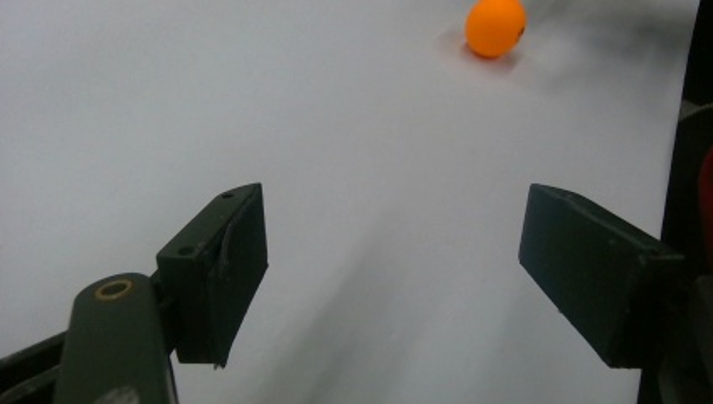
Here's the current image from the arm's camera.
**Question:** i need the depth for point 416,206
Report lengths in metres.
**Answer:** Its depth is about 0.185 metres.

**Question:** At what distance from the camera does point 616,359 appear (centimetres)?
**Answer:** Its depth is about 7.1 centimetres.

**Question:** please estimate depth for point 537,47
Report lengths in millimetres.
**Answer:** Looks like 284 millimetres.

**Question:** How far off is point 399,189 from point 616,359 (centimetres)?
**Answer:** Around 12.8 centimetres.

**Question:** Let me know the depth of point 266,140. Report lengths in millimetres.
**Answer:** Point 266,140 sits about 203 millimetres away.

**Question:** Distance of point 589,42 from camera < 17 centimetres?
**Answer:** No.

